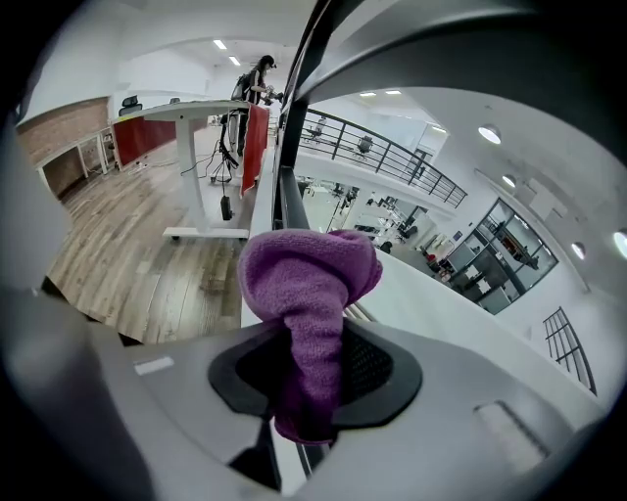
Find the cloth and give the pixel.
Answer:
(308, 285)

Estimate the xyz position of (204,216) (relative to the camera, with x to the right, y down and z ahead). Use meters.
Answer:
(-0.635, -0.162, 0.702)

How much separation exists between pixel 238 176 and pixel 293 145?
4.722ft

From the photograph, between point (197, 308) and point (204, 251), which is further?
point (204, 251)

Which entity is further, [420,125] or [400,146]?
[420,125]

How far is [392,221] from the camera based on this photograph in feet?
16.57

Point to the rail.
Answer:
(451,50)

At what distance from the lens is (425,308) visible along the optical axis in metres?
1.28

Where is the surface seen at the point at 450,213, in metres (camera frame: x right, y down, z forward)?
(5.549, -1.330, 4.851)

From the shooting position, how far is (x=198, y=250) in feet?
2.44

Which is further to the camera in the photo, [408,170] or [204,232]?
[408,170]

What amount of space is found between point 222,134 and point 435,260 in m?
8.24

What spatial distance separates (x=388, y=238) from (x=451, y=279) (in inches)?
148.71

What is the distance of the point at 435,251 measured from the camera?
19.550ft

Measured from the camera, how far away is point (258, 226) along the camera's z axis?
916 millimetres

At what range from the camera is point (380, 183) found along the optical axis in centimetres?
337.7

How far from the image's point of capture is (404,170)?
12.725 ft

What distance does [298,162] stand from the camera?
2.70 metres

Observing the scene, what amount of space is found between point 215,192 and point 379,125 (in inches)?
289.38
